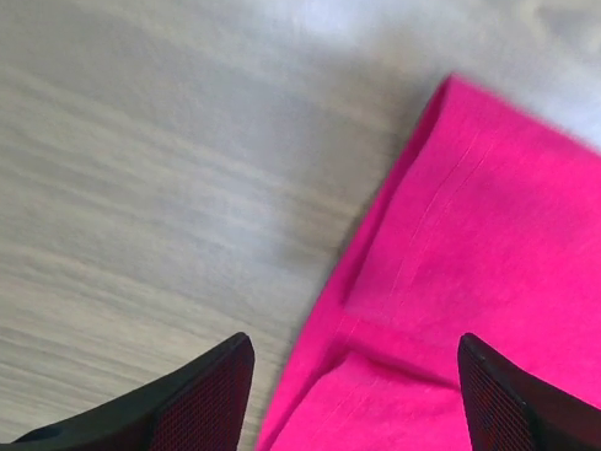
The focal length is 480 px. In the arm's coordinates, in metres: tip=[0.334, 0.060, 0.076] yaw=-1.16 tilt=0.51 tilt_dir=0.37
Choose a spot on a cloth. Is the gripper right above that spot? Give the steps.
Cloth: pixel (502, 234)
Spot straight below the gripper: (355, 275)
Gap right in the picture ≈ 0.060 m
Gap up in the picture ≈ 0.018 m
Picture right, in the arm's axes = (cos(yaw), sin(yaw)) = (cos(-1.16), sin(-1.16)) = (0.399, -0.917)
Picture up, in the arm's axes = (-sin(yaw), cos(yaw)) = (0.917, 0.399)
Move = gap right · picture right + gap up · picture up = 0.060 · (0.399, -0.917) + 0.018 · (0.917, 0.399) = (0.040, -0.048) m
New position = tip + move = (0.334, 0.060) + (0.040, -0.048) = (0.374, 0.012) m
Distance to move = √(0.040² + (-0.048)²) = 0.062 m
Lined up (within 0.02 m)? 0.062 ≥ 0.02, so no
